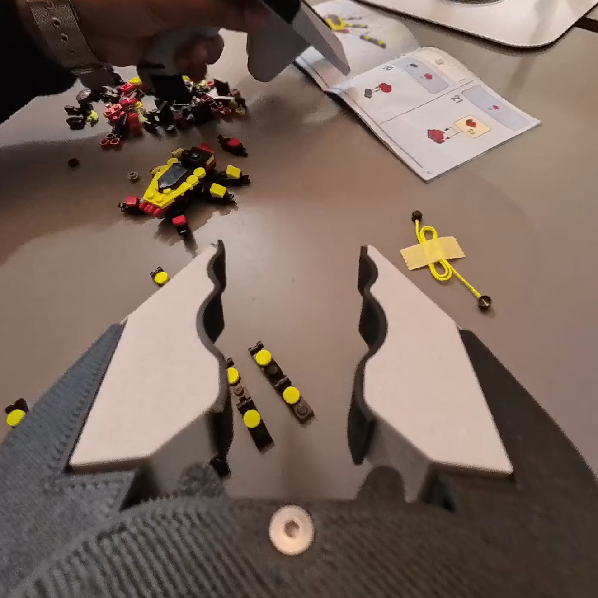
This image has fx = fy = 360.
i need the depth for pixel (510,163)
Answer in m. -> 0.244 meters.
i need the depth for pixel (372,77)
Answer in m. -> 0.298 meters.
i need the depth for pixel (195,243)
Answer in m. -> 0.238 meters.
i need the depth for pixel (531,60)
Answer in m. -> 0.295 meters.
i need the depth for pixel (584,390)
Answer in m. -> 0.174 meters.
